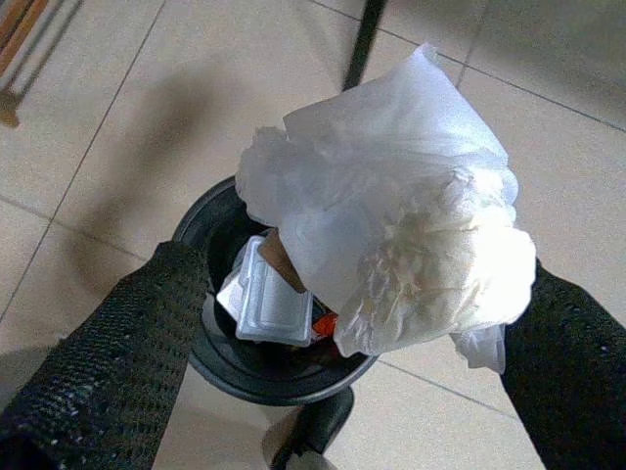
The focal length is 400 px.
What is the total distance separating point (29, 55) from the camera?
684 millimetres

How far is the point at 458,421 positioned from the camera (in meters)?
0.607

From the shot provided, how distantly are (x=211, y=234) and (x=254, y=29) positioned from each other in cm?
42.1

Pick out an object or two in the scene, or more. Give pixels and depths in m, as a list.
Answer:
- crumpled white plastic bag [391,245]: 0.072 m
- rubbish bin [200,357]: 0.402 m
- white foam box [274,309]: 0.547 m

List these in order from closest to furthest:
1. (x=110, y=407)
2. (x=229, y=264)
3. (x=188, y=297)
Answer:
(x=110, y=407) < (x=188, y=297) < (x=229, y=264)

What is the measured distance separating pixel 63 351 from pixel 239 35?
0.740m

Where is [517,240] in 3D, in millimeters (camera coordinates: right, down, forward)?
(36, 2, 68)

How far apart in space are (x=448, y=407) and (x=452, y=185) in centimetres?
64.3

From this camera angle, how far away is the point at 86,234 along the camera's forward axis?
650 millimetres

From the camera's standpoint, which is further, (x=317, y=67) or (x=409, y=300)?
(x=317, y=67)

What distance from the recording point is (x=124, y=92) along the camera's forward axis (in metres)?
0.686

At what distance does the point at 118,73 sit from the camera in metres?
0.690

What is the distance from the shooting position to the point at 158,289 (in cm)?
7.3

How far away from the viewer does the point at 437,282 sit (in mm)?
66

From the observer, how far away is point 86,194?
0.658 metres

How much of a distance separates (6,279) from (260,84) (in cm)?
53.0

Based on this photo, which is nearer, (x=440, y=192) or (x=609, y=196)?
(x=440, y=192)

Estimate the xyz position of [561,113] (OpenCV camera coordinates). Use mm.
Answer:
(441, -203, 686)
